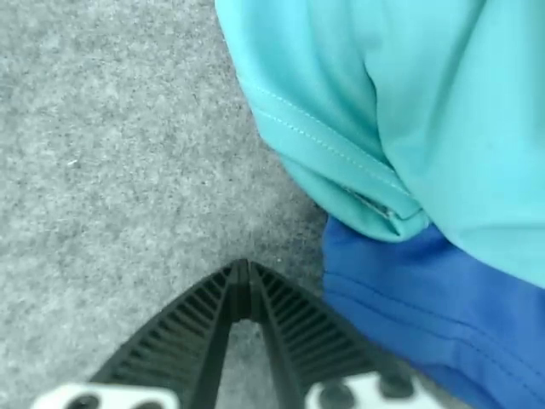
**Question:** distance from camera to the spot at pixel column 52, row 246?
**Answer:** 14.2 centimetres.

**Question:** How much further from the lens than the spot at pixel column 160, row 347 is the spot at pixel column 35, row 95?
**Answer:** 6.4 centimetres.

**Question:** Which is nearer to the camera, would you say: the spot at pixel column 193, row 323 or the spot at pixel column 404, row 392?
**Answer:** The spot at pixel column 404, row 392.

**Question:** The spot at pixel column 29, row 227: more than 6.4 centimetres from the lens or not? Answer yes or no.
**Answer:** Yes.

